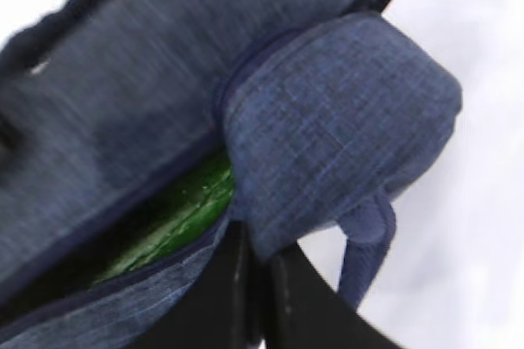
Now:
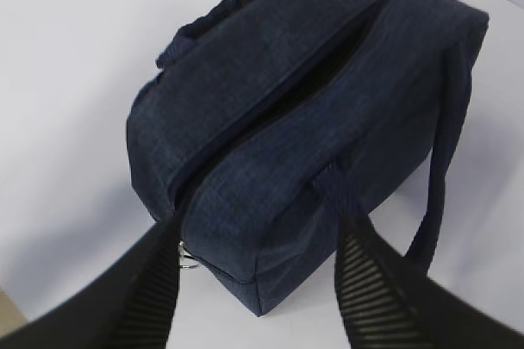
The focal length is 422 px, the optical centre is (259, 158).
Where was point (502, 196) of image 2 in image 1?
[444, 205]
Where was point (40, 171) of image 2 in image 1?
out of view
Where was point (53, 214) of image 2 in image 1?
out of view
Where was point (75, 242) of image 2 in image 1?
out of view
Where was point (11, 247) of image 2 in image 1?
out of view
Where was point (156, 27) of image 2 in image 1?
out of view
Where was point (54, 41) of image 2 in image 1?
out of view
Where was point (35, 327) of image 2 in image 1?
on the gripper
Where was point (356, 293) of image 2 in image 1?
on the gripper
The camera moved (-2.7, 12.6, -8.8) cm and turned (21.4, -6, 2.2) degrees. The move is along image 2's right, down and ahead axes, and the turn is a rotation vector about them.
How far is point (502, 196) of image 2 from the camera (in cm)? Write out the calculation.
Match in image 1: (444, 205)
Lens distortion: small
With the camera's turn undone = (444, 205) rotated by (-21.4, 6, -2.2) degrees = (533, 379)
Disparity in y = 379 - 196 = 183 px
Pixels from centre = 379 - 158 = 221 px
Depth = (focal length * move down - pixels from centre * move ahead) / disparity = (422 * 12.6 - 221 * (-8.8)) / 183 = (5317.2 - (-1944.8)) / 183 = 7262 / 183 = 39.7 cm
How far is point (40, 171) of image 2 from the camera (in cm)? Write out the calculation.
Match in image 1: out of view, so can't triangulate
Depth by eye ≈ 41.4 cm
